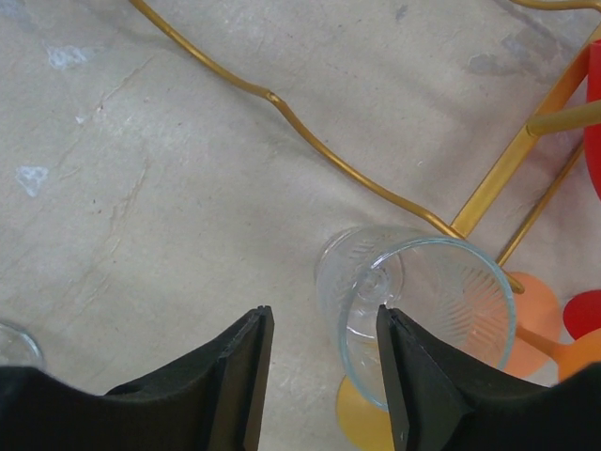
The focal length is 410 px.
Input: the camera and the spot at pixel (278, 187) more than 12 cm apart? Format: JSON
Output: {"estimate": true}
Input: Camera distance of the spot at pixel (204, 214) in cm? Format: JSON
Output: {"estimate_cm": 24.5}
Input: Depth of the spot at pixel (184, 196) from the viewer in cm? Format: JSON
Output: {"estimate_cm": 24.3}
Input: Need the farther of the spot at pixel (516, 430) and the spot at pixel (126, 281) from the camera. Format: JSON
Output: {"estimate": "spot at pixel (126, 281)"}
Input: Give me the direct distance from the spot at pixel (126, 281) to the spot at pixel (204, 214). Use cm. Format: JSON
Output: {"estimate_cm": 5.9}
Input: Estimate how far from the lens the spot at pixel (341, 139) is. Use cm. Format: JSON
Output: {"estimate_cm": 24.7}
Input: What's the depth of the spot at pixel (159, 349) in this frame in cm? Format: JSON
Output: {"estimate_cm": 24.9}
